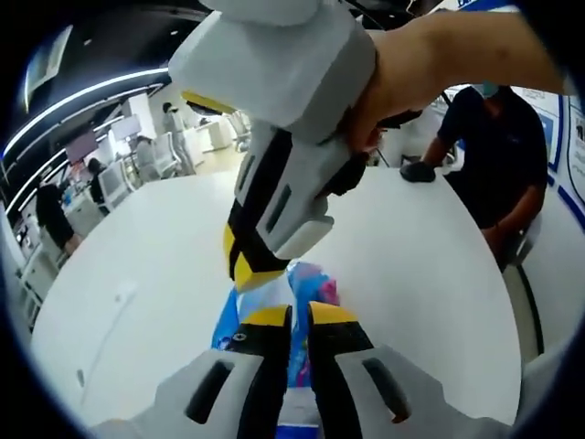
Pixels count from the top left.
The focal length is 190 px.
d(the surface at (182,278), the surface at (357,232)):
27.4cm.
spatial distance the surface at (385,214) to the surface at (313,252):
14.3cm.
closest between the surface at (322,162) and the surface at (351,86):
The surface at (351,86).
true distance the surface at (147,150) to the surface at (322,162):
294.0cm.
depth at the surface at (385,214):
30.1cm.
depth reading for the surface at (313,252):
25.8cm.
